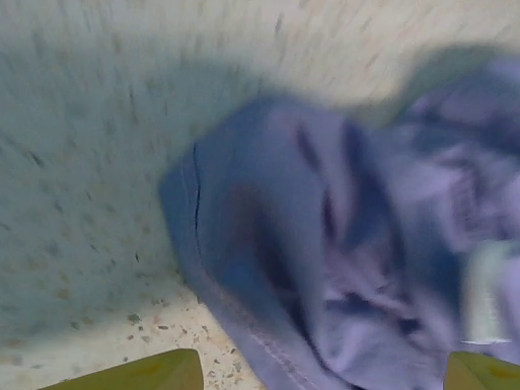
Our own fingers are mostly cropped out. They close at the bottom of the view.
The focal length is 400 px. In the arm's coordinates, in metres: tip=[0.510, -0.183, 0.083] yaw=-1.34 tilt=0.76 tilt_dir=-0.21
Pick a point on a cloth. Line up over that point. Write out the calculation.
Cloth: pixel (363, 264)
Going straight down, the gripper lands at: (273, 350)
Offset right in the picture ≈ 0.028 m
Offset up in the picture ≈ 0.029 m
Picture right, in the arm's axes = (cos(yaw), sin(yaw)) = (cos(-1.34), sin(-1.34)) = (0.229, -0.973)
Picture up, in the arm's axes = (-sin(yaw), cos(yaw)) = (0.973, 0.229)
Move = offset right × picture right + offset up × picture up = 0.028 × (0.229, -0.973) + 0.029 × (0.973, 0.229) = (0.035, -0.021) m
New position = tip + move = (0.510, -0.183) + (0.035, -0.021) = (0.545, -0.204) m
Length of the move = √(0.035² + (-0.021)²) = 0.041 m
Lined up already (within 0.02 m)? 0.041 ≥ 0.02, so no
